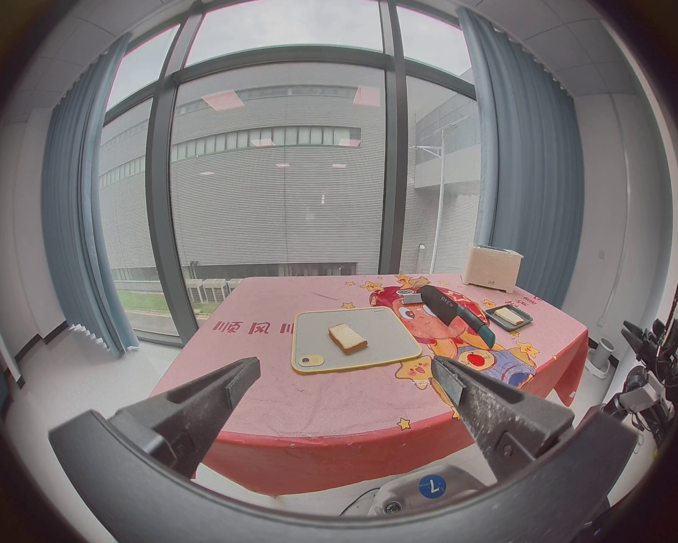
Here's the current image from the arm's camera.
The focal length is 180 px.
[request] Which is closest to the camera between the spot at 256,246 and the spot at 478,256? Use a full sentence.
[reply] Of the two, the spot at 256,246 and the spot at 478,256, the one nearest the camera is the spot at 478,256.
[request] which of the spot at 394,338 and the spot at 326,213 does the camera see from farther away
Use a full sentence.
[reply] Comparing the spot at 326,213 and the spot at 394,338, the more distant object is the spot at 326,213.
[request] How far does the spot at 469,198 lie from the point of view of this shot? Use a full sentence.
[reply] From the viewpoint of this photo, the spot at 469,198 is 1055mm away.
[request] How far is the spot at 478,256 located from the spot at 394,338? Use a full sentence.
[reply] Between the spot at 478,256 and the spot at 394,338, the distance is 547mm.
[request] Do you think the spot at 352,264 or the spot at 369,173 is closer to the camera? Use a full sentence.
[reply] Of the spot at 369,173 and the spot at 352,264, the one nearer the lens is the spot at 369,173.
